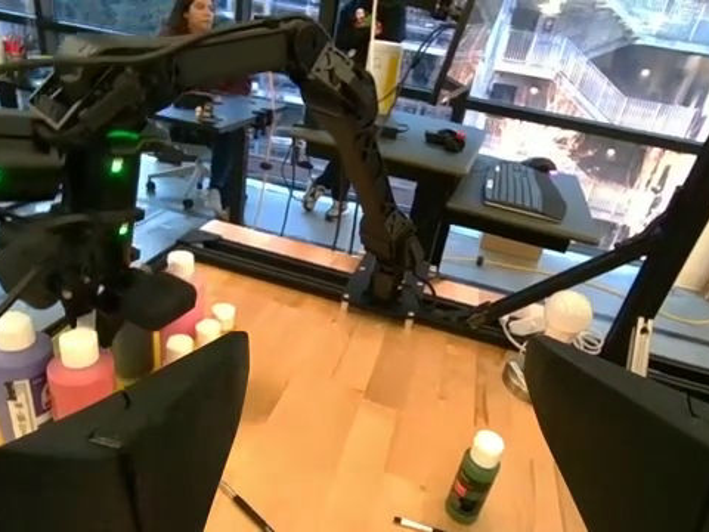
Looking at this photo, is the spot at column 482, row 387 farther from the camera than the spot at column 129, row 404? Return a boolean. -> true
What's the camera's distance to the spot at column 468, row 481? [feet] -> Maybe 1.5 feet.
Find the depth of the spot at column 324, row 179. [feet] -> Somewhere near 10.9 feet.
